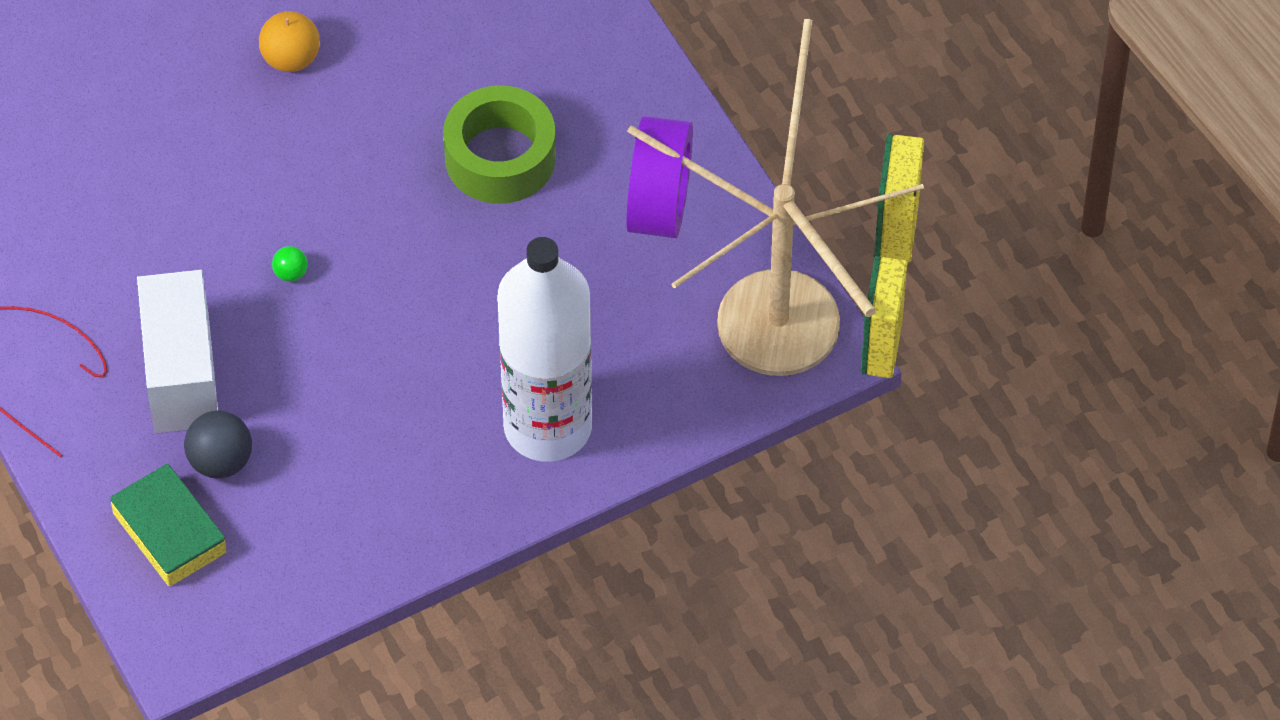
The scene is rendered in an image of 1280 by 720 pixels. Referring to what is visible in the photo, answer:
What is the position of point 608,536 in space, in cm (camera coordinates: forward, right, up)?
(560.1, -3.7, -20.7)

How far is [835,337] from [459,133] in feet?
1.45

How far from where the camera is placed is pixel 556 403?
4618mm

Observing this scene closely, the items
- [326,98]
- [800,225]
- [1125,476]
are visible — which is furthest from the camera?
[1125,476]

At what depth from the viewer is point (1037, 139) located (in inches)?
232.45

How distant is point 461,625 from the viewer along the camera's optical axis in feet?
18.17

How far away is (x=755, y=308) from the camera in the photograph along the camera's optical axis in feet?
15.71

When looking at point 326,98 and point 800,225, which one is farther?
point 326,98

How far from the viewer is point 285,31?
491.7cm

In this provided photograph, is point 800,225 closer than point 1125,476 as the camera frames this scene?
Yes

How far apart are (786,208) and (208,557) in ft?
2.15

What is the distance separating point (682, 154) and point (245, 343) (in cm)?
49.8

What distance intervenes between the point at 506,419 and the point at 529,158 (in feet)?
1.00

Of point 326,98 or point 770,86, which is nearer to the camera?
point 326,98

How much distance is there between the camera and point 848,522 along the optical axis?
5611 mm

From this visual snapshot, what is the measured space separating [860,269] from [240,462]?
52.45 inches

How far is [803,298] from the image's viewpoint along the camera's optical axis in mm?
4793

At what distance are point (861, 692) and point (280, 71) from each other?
106.9 cm

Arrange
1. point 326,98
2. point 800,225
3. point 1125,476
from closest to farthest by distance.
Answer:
point 800,225 < point 326,98 < point 1125,476

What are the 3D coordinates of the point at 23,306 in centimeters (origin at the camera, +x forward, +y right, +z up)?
(480.5, -62.1, 5.4)

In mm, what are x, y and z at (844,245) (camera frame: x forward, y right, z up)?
(5820, 250, 140)

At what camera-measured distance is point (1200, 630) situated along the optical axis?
553.3 centimetres

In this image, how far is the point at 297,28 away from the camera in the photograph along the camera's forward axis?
193.69 inches
